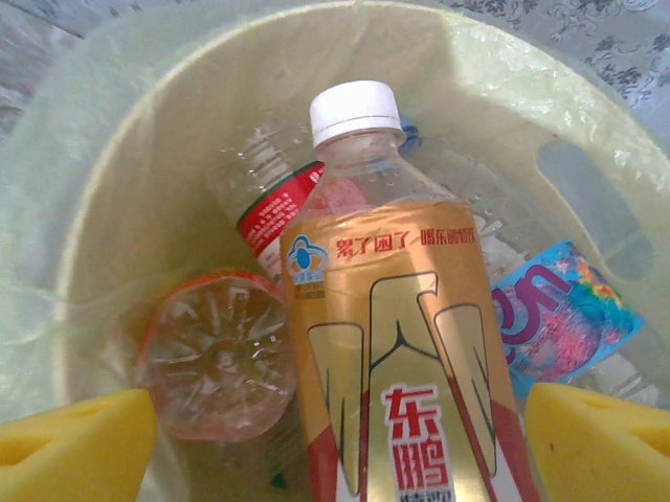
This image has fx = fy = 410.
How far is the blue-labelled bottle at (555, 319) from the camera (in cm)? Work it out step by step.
Real span: about 4.8 cm
Edges: (522, 265), (585, 368)
Span in the image = sqrt((585 - 522)^2 + (368 - 265)^2) = 121 px
Depth = focal length * real span / span in the image = 410 * 4.8 / 121 = 16.3 cm
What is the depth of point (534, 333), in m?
0.172
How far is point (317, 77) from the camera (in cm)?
20.0
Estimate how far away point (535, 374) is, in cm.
17.4
